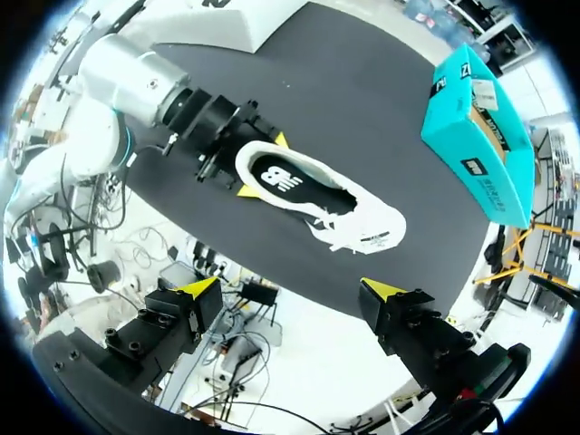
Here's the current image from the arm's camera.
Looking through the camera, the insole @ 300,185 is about 29.8 centimeters away.
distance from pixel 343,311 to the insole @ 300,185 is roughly 27.7 centimeters
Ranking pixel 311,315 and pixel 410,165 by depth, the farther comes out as pixel 311,315.
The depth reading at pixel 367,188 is 33.5 centimeters.
